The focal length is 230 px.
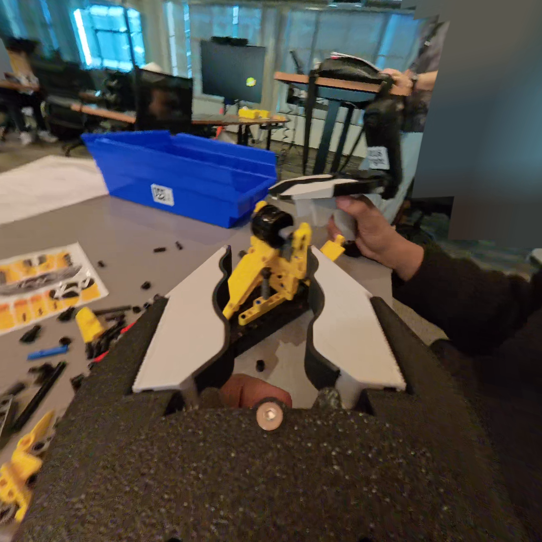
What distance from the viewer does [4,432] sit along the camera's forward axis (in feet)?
0.454

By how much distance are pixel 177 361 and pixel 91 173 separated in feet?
2.157

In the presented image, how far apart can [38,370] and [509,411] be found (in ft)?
1.238

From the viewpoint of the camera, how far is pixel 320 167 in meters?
1.548

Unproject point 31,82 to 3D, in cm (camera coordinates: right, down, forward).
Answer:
(-305.3, -240.3, 289.5)

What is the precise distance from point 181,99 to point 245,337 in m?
2.203

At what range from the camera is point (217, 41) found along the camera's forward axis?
15.456 feet

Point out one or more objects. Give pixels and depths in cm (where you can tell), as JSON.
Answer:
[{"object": "yellow brick model", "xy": [269, 281]}, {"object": "grey table", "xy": [123, 231], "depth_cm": 34.9}, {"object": "code sticker", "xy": [162, 194], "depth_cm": 40.1}]

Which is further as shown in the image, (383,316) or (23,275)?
(23,275)

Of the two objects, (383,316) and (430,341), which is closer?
(383,316)

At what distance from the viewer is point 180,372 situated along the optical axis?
6.5 centimetres

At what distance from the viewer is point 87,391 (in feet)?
0.198

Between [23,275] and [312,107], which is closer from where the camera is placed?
[23,275]

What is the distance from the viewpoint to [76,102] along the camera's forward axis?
2785 millimetres

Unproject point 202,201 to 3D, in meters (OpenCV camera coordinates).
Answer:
(-0.114, -0.116, 0.380)

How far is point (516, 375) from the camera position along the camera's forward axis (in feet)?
0.699

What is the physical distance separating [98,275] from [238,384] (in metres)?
0.216

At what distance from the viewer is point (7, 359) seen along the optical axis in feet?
0.580
